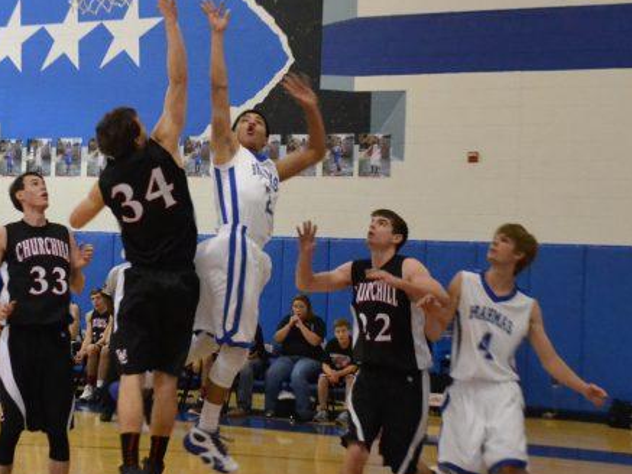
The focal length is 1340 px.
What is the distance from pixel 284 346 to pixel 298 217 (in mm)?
1724

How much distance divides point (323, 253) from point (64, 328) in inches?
344

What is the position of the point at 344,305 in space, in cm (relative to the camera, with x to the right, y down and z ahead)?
(29, 74, 1469)

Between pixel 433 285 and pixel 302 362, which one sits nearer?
pixel 433 285

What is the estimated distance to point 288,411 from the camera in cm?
1321

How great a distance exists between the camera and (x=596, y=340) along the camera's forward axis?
13.9 metres

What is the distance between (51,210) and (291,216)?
10.2 feet

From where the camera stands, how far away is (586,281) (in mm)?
13851

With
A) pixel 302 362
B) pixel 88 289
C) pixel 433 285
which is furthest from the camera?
pixel 88 289

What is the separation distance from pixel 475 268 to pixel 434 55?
2.31 metres

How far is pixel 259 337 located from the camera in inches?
544

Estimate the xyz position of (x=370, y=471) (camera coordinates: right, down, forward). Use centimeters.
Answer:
(38, 171, 997)

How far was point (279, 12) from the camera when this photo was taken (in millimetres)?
14876

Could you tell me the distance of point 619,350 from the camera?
13.8m

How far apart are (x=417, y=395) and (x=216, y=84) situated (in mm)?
1667

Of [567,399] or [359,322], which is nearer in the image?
[359,322]

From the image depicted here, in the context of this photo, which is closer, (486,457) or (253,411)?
(486,457)

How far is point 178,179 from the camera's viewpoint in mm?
6106

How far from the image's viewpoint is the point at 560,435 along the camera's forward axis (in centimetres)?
1284

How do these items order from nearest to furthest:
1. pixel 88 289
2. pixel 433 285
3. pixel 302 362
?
pixel 433 285, pixel 302 362, pixel 88 289

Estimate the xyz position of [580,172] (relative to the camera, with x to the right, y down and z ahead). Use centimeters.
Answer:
(260, -65, 1381)

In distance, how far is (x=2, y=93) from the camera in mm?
16238

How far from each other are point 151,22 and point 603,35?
16.6ft
